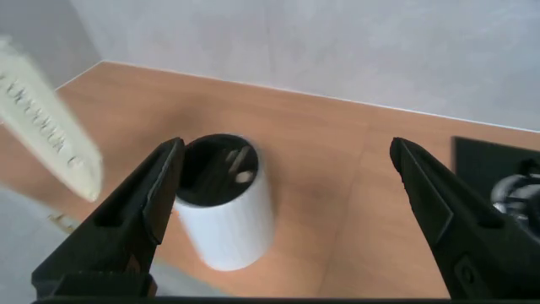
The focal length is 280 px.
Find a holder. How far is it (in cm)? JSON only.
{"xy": [228, 220], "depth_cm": 39.8}
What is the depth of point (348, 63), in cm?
72.4
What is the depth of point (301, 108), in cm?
83.5
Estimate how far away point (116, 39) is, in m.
1.050
